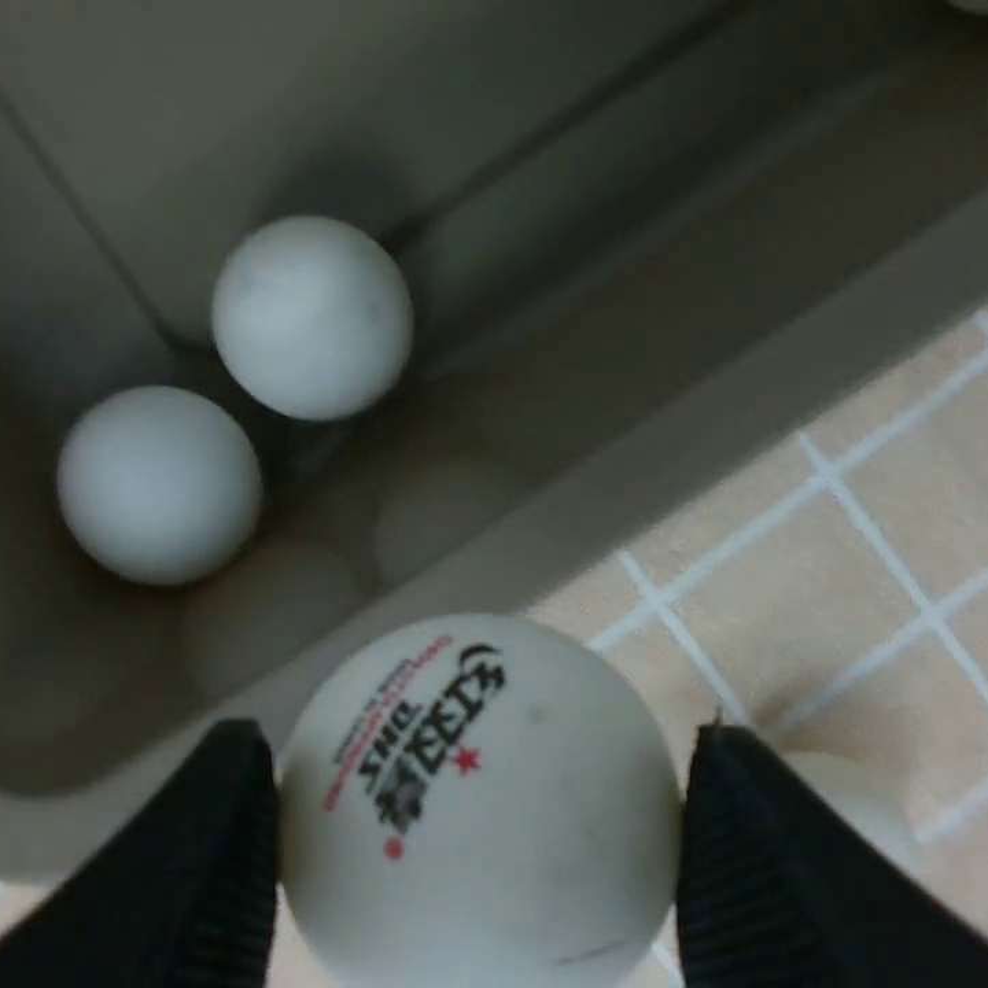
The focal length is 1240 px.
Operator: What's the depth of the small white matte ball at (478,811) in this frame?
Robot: 10 cm
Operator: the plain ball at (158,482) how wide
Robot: 4 cm
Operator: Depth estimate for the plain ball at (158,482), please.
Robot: 24 cm
